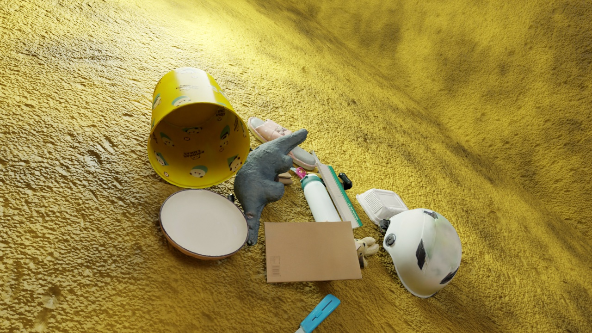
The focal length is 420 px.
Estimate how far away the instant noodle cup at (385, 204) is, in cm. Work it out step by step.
Opposite edges: (364, 211), (398, 194)
Actual size parallel to the image plane ≈ 12.4 cm
Size in pixels = √((398 − 364)² + (211 − 194)²) = 38 px
Distance from the camera = focal length × actual size / size in pixels = 420 × 12.4 / 38 = 137.1 cm
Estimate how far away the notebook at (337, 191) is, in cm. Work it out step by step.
Opposite edges: (322, 163), (355, 228)
Actual size parallel to the image plane ≈ 21.2 cm
Size in pixels = √((355 − 322)² + (228 − 163)²) = 73 px
Distance from the camera = focal length × actual size / size in pixels = 420 × 21.2 / 73 = 122.0 cm
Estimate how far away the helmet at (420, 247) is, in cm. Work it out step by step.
Opposite edges: (404, 210), (443, 288)
Actual size parallel to the image plane ≈ 24.4 cm
Size in pixels = √((443 − 404)² + (288 − 210)²) = 87 px
Distance from the camera = focal length × actual size / size in pixels = 420 × 24.4 / 87 = 117.8 cm
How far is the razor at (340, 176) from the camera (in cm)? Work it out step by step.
Opposite edges: (307, 171), (349, 189)
Actual size parallel to the image plane ≈ 14.3 cm
Size in pixels = √((349 − 307)² + (189 − 171)²) = 46 px
Distance from the camera = focal length × actual size / size in pixels = 420 × 14.3 / 46 = 130.6 cm
